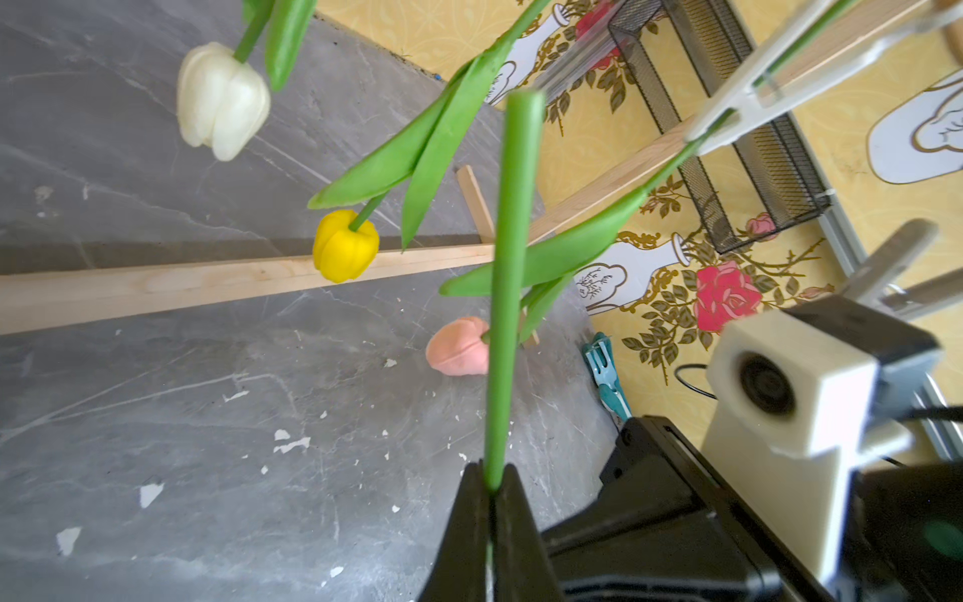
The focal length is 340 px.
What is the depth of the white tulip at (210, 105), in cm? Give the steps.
Physical size ≈ 4.7 cm
Edge pixels: (183, 139), (246, 63)
Apparent size = √((246 − 183)² + (139 − 63)²) = 99 px
Depth = focal length × physical size / apparent size = 340 × 4.7 / 99 = 16.1 cm
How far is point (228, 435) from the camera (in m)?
0.214
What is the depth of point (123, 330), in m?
0.196
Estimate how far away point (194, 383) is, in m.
0.211
